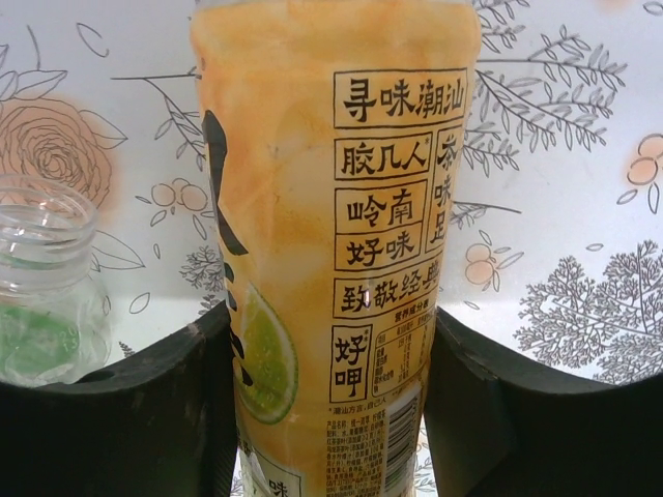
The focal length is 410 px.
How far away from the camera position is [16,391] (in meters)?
0.034

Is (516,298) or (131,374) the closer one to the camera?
(131,374)

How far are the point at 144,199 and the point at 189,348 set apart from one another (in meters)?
0.072

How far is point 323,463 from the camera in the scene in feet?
0.307

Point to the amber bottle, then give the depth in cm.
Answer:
(332, 186), 7.1 cm

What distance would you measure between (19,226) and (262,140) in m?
0.125

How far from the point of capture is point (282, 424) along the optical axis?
92 mm

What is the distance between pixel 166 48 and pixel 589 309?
0.571 feet

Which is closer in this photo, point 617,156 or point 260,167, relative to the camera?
point 260,167

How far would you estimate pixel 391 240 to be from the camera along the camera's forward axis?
76 mm

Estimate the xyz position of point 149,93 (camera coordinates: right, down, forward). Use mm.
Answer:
(-56, -49, 126)

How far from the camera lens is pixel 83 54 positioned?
4.81 inches

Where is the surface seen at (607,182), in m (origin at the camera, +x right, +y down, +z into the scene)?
(0.094, -0.022, 0.135)

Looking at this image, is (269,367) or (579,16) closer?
(269,367)

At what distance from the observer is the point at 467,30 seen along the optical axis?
0.233 feet

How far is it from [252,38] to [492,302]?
128mm

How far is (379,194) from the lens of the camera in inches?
2.84

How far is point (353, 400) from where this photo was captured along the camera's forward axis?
88mm

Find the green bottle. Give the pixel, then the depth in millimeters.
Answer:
(41,290), 155 millimeters
